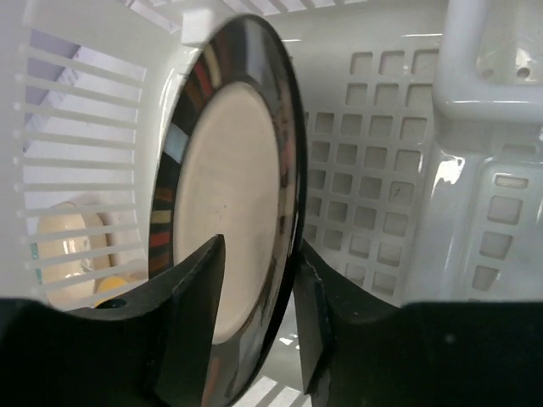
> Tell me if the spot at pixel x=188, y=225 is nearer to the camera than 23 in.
Yes
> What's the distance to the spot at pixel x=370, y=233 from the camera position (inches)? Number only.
9
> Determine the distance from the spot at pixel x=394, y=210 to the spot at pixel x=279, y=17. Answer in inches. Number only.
6
